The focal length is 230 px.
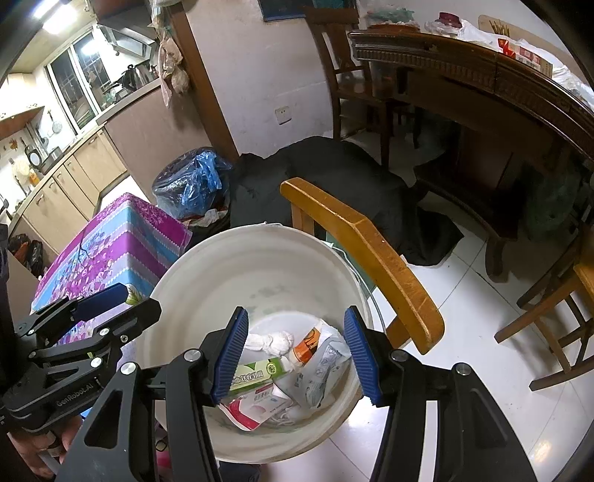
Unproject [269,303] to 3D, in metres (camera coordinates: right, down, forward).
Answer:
(-0.045, 0.087, 0.386)

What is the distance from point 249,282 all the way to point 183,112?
1.195 metres

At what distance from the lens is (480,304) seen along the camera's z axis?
61.4cm

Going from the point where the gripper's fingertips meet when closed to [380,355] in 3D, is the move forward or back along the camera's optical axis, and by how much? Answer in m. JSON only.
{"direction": "back", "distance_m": 0.049}

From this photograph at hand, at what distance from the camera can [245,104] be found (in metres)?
0.926

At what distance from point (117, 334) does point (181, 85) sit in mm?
1097

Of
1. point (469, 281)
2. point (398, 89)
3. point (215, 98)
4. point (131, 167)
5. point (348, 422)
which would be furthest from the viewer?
point (131, 167)

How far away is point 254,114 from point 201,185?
1.538 ft

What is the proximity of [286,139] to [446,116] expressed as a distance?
37.93 inches

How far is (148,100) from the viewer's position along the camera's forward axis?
0.805 meters

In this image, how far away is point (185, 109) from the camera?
974 millimetres

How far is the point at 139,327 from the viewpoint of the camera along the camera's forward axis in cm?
11.1

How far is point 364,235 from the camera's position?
22.1 cm

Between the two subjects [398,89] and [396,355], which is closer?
[396,355]

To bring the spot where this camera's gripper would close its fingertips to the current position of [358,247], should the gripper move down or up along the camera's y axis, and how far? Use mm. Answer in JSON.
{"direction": "up", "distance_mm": 43}

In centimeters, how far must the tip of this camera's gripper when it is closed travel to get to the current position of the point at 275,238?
14.2

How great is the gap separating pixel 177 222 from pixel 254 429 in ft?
2.054

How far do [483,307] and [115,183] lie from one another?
337.3 cm

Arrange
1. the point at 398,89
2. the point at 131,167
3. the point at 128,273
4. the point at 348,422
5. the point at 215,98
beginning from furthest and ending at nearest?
the point at 131,167
the point at 215,98
the point at 348,422
the point at 398,89
the point at 128,273

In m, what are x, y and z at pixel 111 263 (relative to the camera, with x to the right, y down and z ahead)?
(-0.351, 0.018, 0.328)

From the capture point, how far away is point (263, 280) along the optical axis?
1.088 feet

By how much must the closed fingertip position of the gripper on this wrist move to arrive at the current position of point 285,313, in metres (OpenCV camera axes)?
(-0.021, 0.072, 0.276)

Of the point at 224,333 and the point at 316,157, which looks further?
the point at 316,157

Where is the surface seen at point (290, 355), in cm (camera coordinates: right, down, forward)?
(-0.9, 16.7, 34.8)

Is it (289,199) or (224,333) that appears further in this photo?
(289,199)

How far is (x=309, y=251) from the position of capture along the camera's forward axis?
0.816 ft

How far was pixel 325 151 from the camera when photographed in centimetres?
105.1
